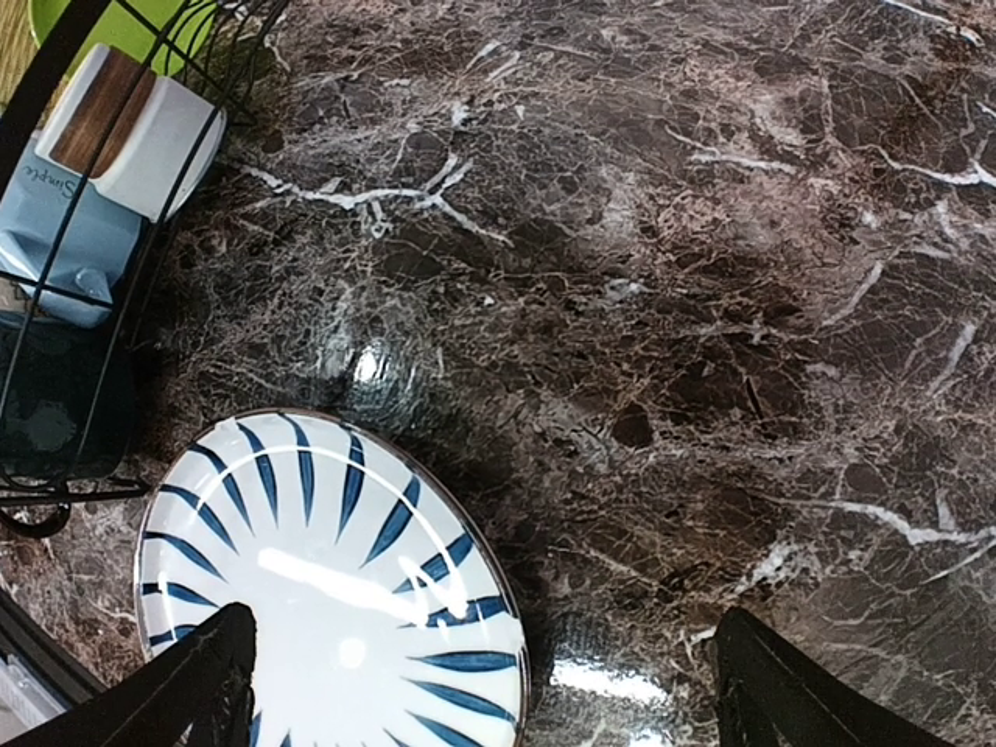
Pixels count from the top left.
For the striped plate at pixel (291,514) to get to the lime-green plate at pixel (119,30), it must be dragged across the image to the left.
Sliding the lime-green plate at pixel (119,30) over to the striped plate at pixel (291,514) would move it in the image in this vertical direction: down.
